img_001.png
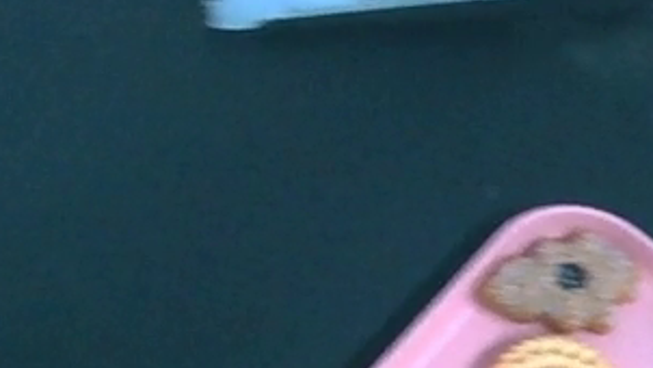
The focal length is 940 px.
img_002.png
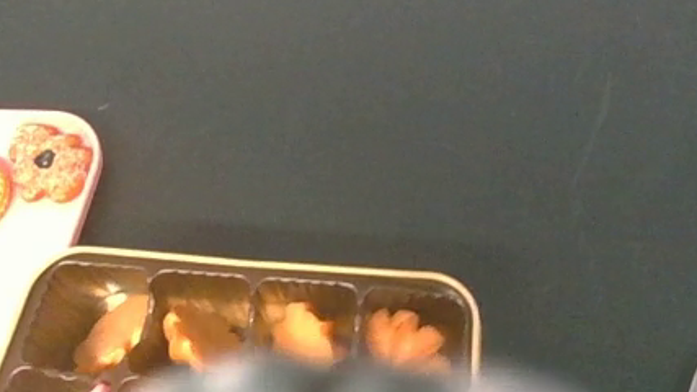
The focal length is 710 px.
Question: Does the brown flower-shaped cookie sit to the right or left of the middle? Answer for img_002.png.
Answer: left

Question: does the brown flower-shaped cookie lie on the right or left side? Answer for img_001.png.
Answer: right

